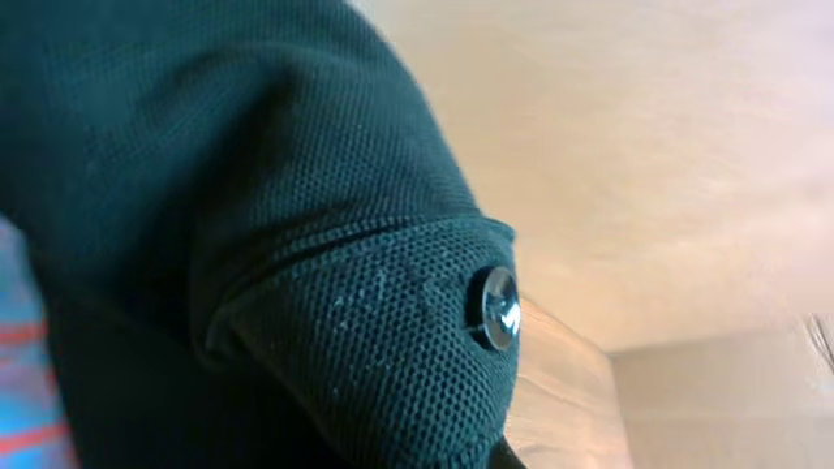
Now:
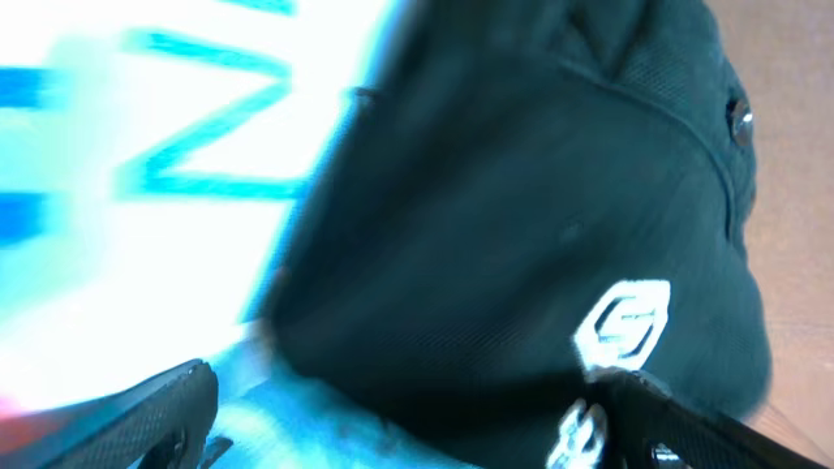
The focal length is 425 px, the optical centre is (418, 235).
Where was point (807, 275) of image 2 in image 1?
[499, 195]
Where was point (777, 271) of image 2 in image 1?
[483, 196]
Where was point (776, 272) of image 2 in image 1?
[483, 197]
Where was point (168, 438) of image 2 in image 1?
on the gripper
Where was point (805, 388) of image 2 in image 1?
[551, 286]
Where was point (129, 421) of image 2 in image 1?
on the gripper
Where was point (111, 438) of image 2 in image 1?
on the gripper
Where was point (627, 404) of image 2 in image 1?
on the gripper
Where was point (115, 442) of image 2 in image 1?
on the gripper
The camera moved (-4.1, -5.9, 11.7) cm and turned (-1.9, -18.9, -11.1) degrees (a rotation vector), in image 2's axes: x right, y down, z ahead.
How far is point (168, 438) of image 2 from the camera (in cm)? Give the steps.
Match in image 1: it moves with the camera, so can't triangulate
Estimated depth ≈ 8.0 cm
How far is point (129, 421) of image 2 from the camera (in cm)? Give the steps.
Match in image 1: it moves with the camera, so can't triangulate
Estimated depth ≈ 6.8 cm
